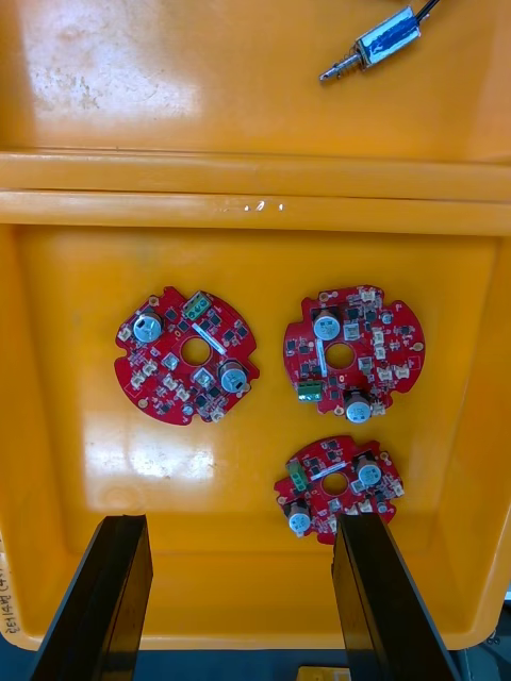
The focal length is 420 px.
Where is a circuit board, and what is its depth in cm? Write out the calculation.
Pixel: (153, 369)
Edges: (137, 406), (233, 309)
Apparent size = √((233 − 137)² + (406 − 309)²) = 136 px
Actual size ≈ 9.1 cm
Distance = focal length × actual size ÷ apparent size = 420 × 9.1 ÷ 136 = 28.1 cm
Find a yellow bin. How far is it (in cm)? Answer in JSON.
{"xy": [117, 154], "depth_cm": 18.4}
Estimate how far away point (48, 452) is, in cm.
30.5
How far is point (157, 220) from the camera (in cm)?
19.1
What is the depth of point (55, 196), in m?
0.186
